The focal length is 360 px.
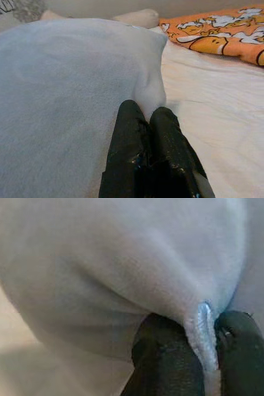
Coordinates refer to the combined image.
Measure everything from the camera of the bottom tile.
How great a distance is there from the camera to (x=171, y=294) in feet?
0.26

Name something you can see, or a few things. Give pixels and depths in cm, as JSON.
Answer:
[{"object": "grey fabric", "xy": [205, 330], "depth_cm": 7.4}]

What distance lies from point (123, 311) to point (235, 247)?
3.7 centimetres

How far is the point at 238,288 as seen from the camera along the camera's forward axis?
10.5 centimetres

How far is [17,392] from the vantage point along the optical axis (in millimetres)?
357

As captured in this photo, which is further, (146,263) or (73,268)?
(73,268)

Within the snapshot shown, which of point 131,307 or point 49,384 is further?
point 49,384

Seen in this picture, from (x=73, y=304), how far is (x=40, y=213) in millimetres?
46

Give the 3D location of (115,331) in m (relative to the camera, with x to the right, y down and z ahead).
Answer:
(-0.005, 0.011, 0.113)

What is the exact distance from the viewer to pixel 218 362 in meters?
0.07

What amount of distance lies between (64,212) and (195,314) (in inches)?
2.74

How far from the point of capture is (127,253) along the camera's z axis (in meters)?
0.09

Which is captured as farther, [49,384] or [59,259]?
[49,384]

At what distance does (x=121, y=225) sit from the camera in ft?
0.33

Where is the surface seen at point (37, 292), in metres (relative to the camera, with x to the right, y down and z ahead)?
(-0.033, -0.002, 0.133)

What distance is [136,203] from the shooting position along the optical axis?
0.346 feet

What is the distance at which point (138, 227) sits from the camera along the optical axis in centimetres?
9.6
